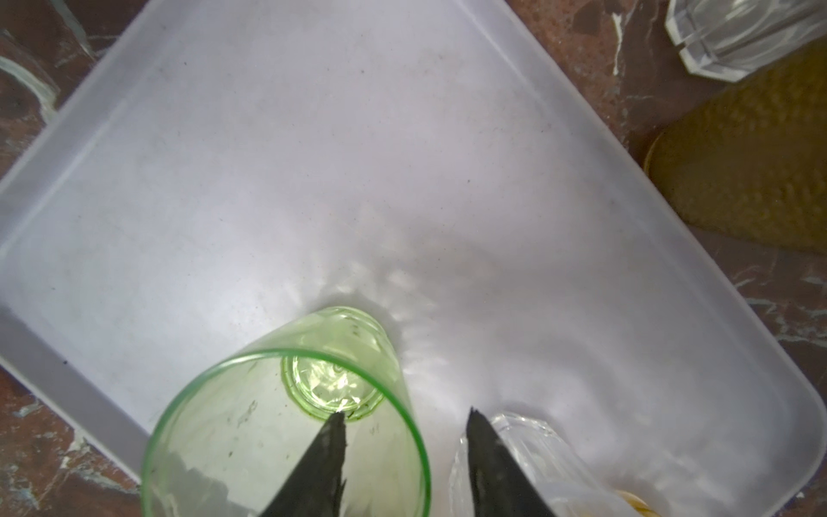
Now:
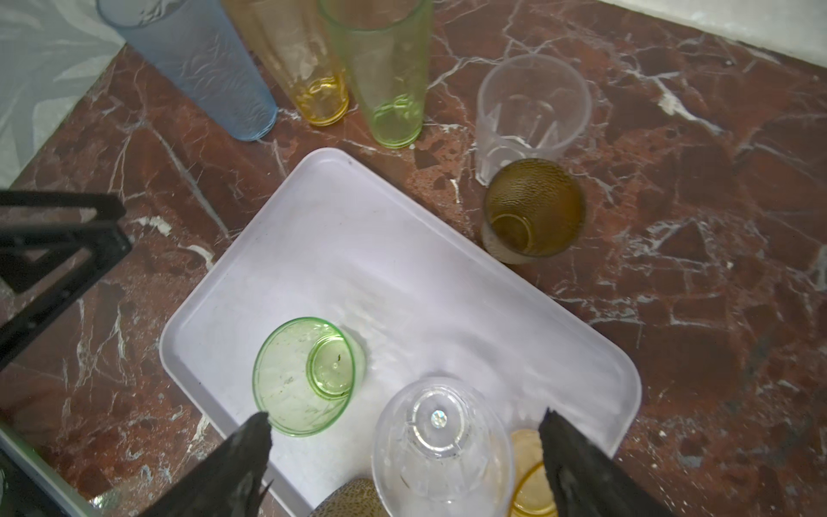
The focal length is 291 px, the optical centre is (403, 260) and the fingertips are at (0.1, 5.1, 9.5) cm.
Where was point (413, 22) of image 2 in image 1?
out of view
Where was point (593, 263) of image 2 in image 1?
[809, 250]
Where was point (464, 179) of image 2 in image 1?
[641, 20]
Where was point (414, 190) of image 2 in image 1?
[532, 22]
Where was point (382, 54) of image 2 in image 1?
out of view
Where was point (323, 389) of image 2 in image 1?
[315, 399]
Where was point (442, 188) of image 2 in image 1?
[591, 32]
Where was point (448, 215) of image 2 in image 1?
[591, 99]
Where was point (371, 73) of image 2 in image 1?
out of view
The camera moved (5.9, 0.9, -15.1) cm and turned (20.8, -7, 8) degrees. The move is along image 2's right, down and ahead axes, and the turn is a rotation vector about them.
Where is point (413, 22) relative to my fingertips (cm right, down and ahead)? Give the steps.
Same point in image 1: out of view, so can't triangulate
Depth ≈ 19.8 cm
Right of the camera ≈ 0.7 cm
Down from the camera ≈ -15.1 cm
Offset = (right, down, depth) - fingertips = (0.7, -15.1, 19.8) - (0.1, 5.1, 9.5) = (0.6, -20.2, 10.3) cm
Between the fingers? no
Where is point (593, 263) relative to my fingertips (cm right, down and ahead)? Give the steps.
Same point in image 1: (809, 250)
Lens distortion: small
With the camera's turn undone = (809, 250) rotated by (-20.8, 7, -8) degrees = (947, 293)
Disparity in x = 947 - 593 = 354 px
Pixels from centre = 947 - 403 = 544 px
Depth = (focal length · move right - pixels from centre · move ahead) / disparity = (291 · 5.9 - 544 · (-15.1)) / 354 = (1716.9 - (-8214.4)) / 354 = 9931.3 / 354 = 28.1 cm
Right of the camera = (x - centre x) · depth / focal length = (593 - 403) · 28.1 / 291 = 18.3 cm
Down from the camera = (y - centre y) · depth / focal length = (263 - 260) · 28.1 / 291 = 0.3 cm
Offset = (right, down, depth) - fingertips = (18.3, 0.3, 28.1) - (0.1, 5.1, 9.5) = (18.2, -4.8, 18.6) cm
Between the fingers? no
